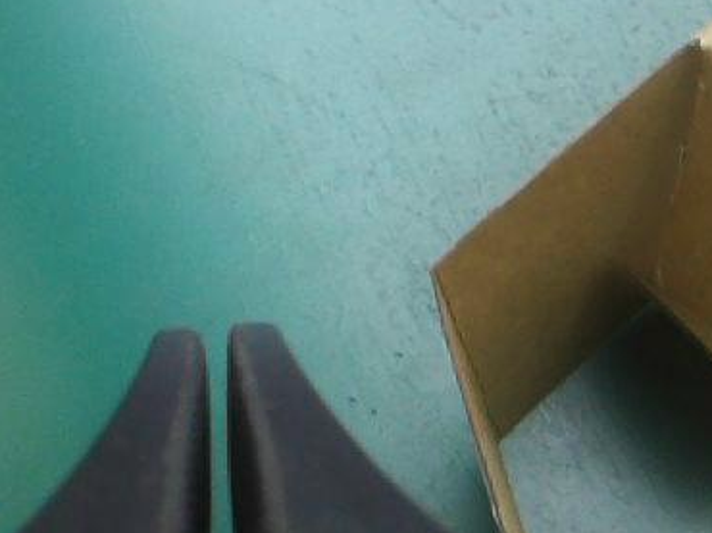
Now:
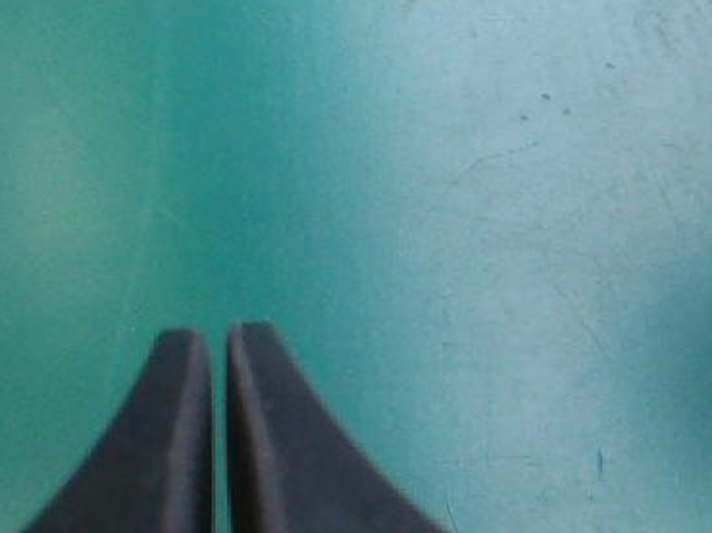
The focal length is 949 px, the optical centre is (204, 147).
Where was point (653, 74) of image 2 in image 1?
[439, 356]
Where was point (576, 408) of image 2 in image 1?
out of view
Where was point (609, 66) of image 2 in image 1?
[400, 357]
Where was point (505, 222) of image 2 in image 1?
out of view
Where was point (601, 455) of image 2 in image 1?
out of view
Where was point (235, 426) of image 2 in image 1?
on the gripper
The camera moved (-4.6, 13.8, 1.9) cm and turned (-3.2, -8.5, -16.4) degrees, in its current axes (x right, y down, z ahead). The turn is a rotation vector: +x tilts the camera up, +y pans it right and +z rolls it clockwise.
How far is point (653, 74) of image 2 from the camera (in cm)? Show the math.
Match in image 1: (439, 356)
Lens distortion: small
With the camera's turn undone = (439, 356) rotated by (3.2, 8.5, 16.4) degrees = (524, 389)
Shift in y = 389 - 74 = 315 px
Pixels from centre = 389 - 147 = 242 px
Depth = (focal length * move down - pixels from centre * move ahead) / shift = (949 * 13.8 - 242 * 1.9) / 315 = (13096.2 - 459.8) / 315 = 12636.4 / 315 = 40.1 cm
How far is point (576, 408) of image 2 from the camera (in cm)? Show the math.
Match in image 1: out of view, so can't triangulate
Depth by eye ~ 34.5 cm
